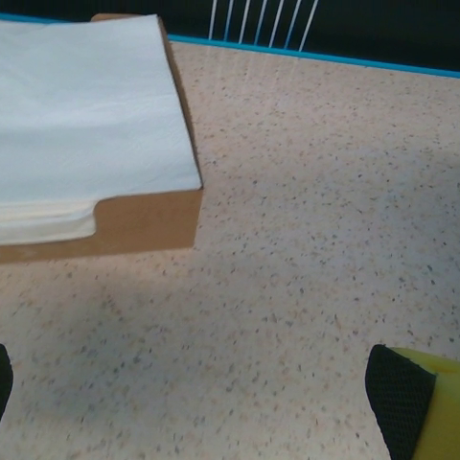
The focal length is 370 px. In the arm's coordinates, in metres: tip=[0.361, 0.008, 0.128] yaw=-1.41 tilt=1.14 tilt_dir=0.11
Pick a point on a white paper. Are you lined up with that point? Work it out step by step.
White paper: at (11, 122)
Going straight down, the gripper lands at: (165, 442)
Gap right in the picture ≈ -0.105 m
Gap up in the picture ≈ 0.163 m
Picture right, in the arm's axes = (cos(yaw), sin(yaw)) = (cos(-1.41), sin(-1.41)) = (0.160, -0.987)
Picture up, in the arm's axes = (-sin(yaw), cos(yaw)) = (0.987, 0.160)
Move = gap right · picture right + gap up · picture up = -0.105 · (0.160, -0.987) + 0.163 · (0.987, 0.160) = (0.144, 0.130) m
Goal = tip + move = (0.361, 0.008) + (0.144, 0.130) = (0.505, 0.138) m
Distance to move = √(0.144² + 0.130²) = 0.194 m
Lined up (within 0.02 m)? 0.194 ≥ 0.02, so no
